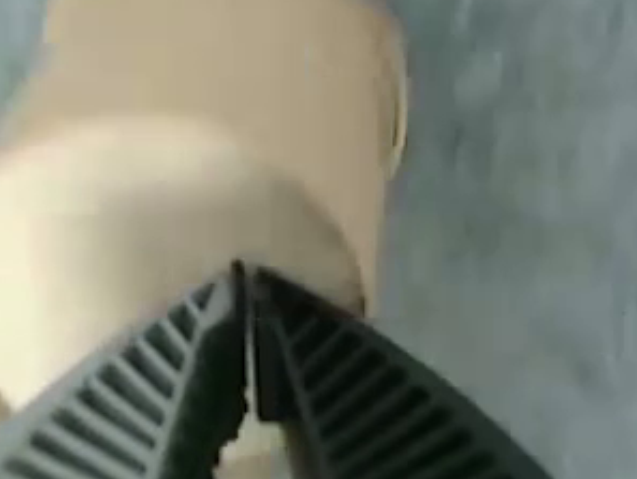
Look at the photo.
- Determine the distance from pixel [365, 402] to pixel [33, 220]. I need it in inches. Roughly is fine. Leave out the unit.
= 2
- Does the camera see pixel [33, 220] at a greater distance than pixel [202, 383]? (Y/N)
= Y
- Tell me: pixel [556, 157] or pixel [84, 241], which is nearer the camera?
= pixel [84, 241]
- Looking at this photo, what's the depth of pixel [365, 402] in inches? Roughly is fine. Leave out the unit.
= 4
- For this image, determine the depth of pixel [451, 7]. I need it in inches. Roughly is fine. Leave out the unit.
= 7
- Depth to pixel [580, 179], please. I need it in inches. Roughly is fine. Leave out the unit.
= 7
